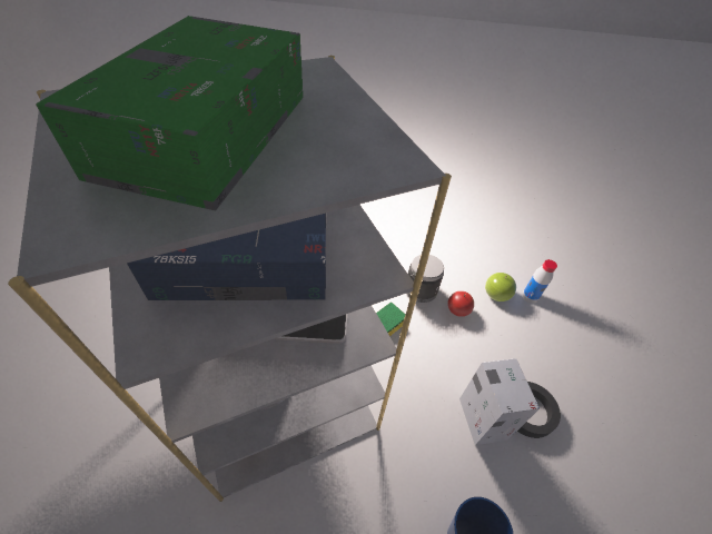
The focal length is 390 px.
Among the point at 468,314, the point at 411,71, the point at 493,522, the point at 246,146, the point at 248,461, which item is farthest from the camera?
the point at 411,71

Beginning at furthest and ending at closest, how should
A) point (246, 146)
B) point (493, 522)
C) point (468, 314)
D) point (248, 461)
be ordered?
point (468, 314) > point (248, 461) > point (493, 522) > point (246, 146)

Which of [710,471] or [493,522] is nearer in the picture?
[493,522]

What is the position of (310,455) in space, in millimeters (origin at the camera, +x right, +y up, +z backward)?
(-84, -351, -733)

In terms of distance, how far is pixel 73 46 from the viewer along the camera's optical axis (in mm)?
1892

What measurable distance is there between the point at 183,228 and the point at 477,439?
2.278ft

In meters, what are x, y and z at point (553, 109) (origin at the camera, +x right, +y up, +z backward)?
(0.865, 0.689, -1.724)

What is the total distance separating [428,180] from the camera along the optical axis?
1.062 ft

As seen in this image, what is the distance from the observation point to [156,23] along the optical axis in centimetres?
213.9

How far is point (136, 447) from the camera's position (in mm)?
732

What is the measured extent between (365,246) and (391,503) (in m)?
0.496

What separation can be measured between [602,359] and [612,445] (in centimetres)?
19.8

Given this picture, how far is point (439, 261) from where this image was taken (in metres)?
0.950

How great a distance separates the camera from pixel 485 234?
117.0 cm

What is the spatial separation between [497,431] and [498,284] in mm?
366

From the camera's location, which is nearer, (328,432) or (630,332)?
(328,432)

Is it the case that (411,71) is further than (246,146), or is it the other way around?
(411,71)

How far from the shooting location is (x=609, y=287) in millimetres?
1057

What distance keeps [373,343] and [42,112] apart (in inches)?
17.01

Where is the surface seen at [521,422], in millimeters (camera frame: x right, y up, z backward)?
(293, -275, -698)

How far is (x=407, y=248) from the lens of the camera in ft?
3.651

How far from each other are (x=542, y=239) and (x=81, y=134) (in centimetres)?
116.6

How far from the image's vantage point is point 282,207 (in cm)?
29.1
